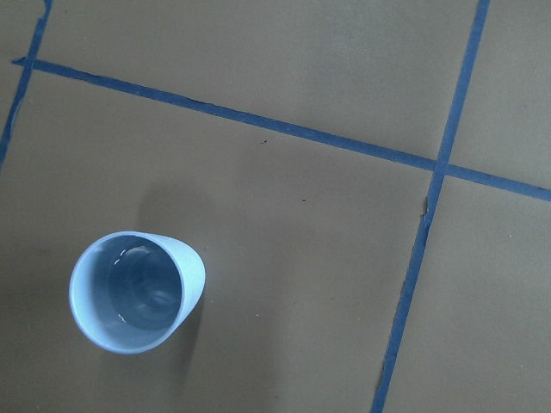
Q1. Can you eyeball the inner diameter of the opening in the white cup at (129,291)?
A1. 7cm

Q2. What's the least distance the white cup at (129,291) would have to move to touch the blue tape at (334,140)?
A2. 12cm

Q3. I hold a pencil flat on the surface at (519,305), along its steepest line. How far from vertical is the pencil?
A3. 90°

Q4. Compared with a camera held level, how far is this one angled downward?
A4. 85°

